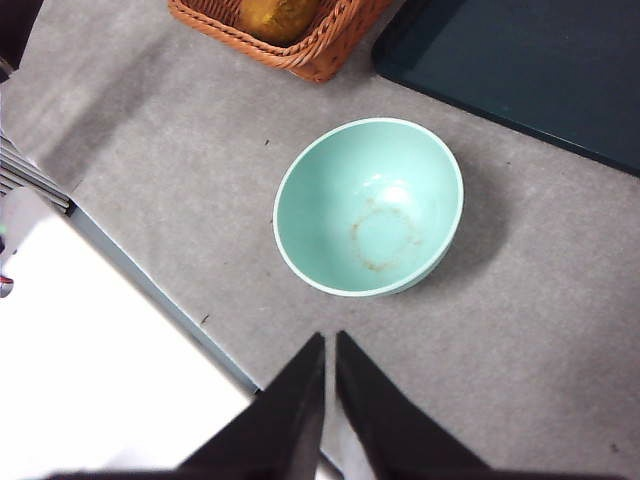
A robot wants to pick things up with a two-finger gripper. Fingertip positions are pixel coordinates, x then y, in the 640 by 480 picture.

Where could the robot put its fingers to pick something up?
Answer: [[402, 203], [468, 164]]

